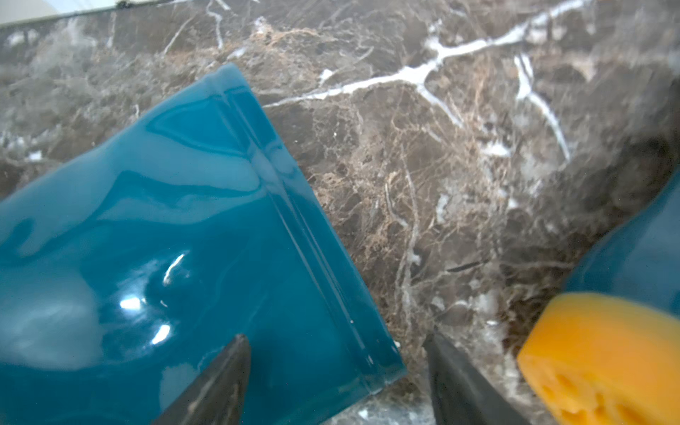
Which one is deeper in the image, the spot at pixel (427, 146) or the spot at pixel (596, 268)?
spot at pixel (427, 146)
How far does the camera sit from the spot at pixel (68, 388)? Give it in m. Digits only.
0.092
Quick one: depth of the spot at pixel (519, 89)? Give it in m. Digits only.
0.146
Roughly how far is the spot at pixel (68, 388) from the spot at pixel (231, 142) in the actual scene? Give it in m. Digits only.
0.112
